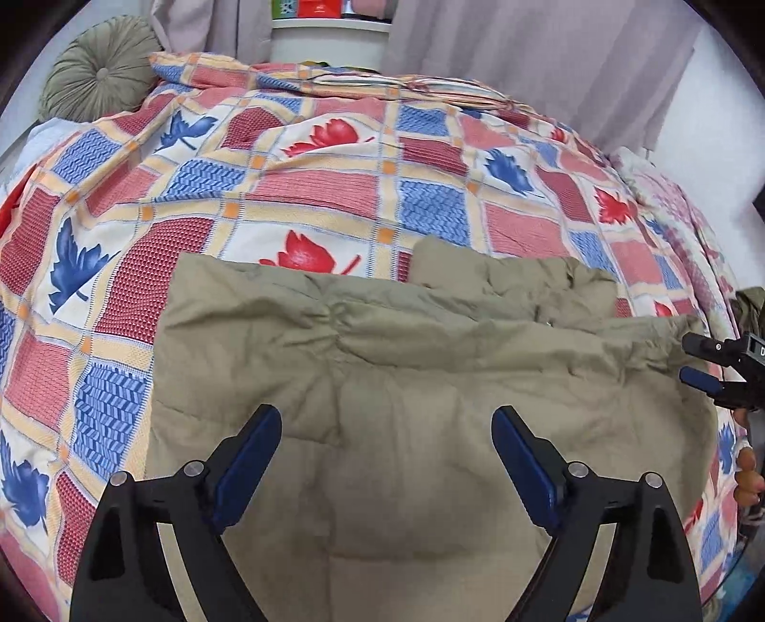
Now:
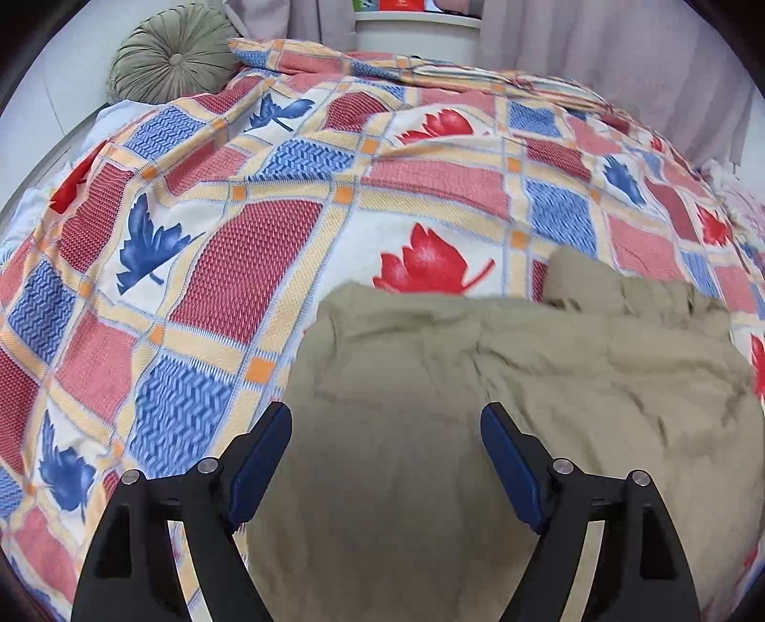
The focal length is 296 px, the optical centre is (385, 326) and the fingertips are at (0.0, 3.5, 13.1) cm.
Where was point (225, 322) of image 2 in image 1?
[138, 328]
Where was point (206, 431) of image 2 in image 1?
[129, 420]
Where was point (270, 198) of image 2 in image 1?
[172, 217]
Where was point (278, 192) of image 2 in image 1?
[178, 211]
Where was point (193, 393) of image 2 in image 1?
[117, 390]
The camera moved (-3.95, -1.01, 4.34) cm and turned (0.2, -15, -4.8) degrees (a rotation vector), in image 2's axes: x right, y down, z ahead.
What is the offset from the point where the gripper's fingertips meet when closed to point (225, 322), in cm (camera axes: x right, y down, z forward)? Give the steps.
Same point in image 1: (138, 328)
Lens distortion: too large to triangulate
Depth by eye: about 19.9 cm
Right of the camera: about -12.0 cm
Down from the camera: about -0.3 cm
From the fingertips = (right, down, depth) - fingertips = (-12.0, -0.3, 19.9) - (0.0, 3.5, 13.1) = (-12.0, -3.8, 6.8) cm
Between the fingers? no
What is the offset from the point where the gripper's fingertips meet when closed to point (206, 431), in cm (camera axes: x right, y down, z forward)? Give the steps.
Same point in image 1: (129, 420)
Lens distortion: too large to triangulate
Depth by eye: about 16.1 cm
Right of the camera: about -11.9 cm
Down from the camera: about 7.0 cm
From the fingertips = (right, down, depth) - fingertips = (-11.9, 7.0, 16.1) - (0.0, 3.5, 13.1) = (-11.9, 3.5, 3.0) cm
Between the fingers? no
